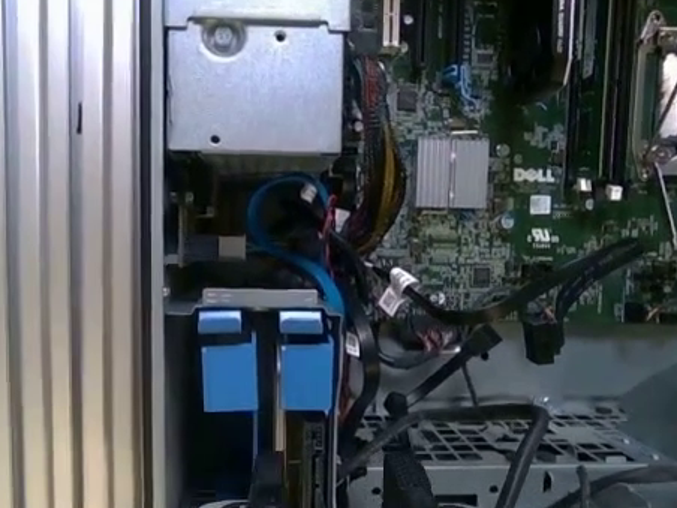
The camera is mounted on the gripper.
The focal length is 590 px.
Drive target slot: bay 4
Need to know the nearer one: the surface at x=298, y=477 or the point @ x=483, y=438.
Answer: The surface at x=298, y=477.
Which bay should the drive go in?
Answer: bay 4
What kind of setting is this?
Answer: inside an open computer case
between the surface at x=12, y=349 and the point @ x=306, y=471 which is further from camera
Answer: The surface at x=12, y=349.
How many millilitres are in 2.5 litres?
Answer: There are 2500 millilitres in 2.5 litres.
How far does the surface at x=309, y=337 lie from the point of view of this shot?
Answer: 0.230 meters.
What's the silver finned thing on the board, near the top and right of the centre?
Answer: It's a heatsink.
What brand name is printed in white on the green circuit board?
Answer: Dell
